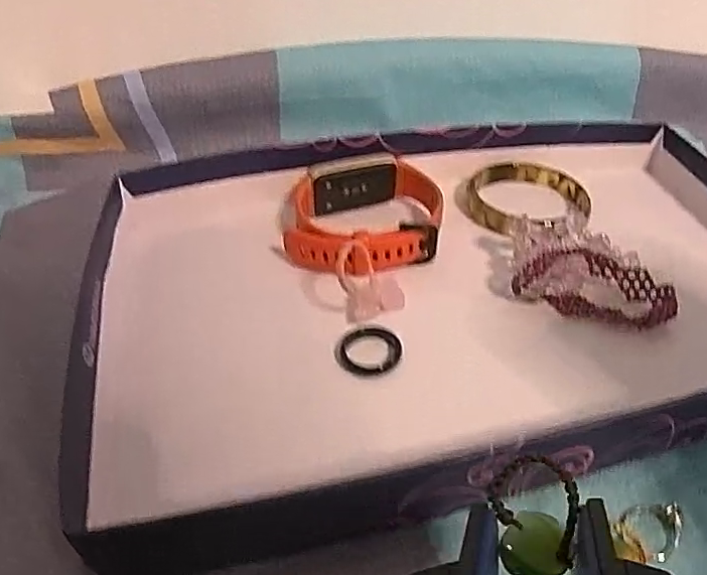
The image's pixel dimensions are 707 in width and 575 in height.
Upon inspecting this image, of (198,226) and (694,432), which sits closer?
(694,432)

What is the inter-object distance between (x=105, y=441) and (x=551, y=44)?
1.192 ft

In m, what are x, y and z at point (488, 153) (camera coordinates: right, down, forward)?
(0.068, -0.070, 0.312)

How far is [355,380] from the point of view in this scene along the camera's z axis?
0.214 meters

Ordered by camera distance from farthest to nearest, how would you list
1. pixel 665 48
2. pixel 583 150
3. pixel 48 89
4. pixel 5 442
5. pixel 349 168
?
pixel 665 48 > pixel 48 89 > pixel 583 150 > pixel 349 168 > pixel 5 442

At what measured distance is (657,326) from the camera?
0.230 m

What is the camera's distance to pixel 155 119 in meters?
0.359

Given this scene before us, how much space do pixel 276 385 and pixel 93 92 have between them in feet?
0.790

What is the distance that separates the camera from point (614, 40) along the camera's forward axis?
403mm

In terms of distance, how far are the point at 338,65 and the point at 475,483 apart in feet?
0.926

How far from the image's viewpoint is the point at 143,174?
0.282 m

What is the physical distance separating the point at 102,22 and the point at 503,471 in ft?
1.111

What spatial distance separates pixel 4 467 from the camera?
190 millimetres

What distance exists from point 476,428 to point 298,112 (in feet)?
0.815

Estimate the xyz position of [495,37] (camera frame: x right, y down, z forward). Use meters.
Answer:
(0.086, -0.172, 0.391)

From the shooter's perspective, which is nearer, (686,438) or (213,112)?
(686,438)

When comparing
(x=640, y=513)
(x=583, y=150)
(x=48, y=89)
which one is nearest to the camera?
(x=640, y=513)

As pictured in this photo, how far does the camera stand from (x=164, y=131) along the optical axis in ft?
1.196

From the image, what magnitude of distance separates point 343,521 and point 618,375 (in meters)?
0.117

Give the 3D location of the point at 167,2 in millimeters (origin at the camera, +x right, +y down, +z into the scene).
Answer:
(-122, -170, 337)

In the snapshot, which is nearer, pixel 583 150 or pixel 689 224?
pixel 689 224

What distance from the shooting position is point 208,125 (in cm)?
36.8

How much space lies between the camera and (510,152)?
1.030ft
